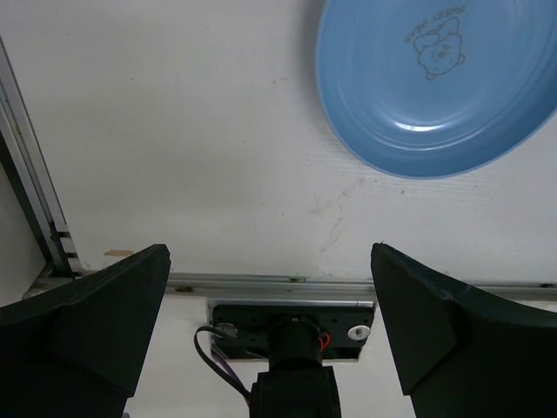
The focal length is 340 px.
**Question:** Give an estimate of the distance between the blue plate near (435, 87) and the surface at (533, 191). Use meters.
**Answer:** 0.161 m

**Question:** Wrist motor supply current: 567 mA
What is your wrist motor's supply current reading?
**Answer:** My wrist motor's supply current reads 567 mA.

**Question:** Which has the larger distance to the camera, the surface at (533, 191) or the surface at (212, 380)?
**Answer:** the surface at (212, 380)

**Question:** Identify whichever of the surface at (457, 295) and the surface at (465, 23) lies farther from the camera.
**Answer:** the surface at (465, 23)

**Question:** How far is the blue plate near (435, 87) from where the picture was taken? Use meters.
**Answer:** 0.269 m

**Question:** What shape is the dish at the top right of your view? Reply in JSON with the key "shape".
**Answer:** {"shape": "round"}

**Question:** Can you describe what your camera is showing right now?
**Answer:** I'm looking down at a white tabletop with a blue plate at the top right, a metal rail along the table's edge, and two black gripper fingers at the lower left and right, with a black mount and some wires between them.

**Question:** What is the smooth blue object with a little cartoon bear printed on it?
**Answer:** A blue plate

